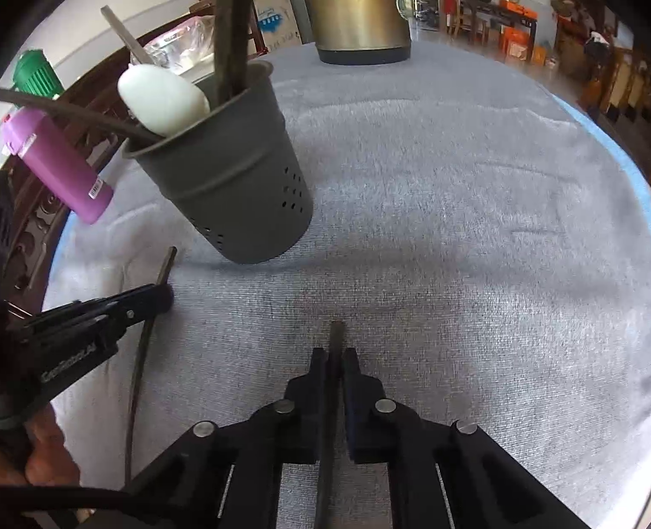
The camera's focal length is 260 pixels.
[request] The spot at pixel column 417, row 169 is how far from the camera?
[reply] 173 millimetres
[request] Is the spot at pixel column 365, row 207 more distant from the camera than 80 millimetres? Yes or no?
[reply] yes
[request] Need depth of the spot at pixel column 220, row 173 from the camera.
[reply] 99 millimetres
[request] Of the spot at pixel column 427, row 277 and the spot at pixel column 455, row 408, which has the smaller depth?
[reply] the spot at pixel column 455, row 408
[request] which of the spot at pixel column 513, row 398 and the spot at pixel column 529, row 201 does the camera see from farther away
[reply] the spot at pixel column 529, row 201
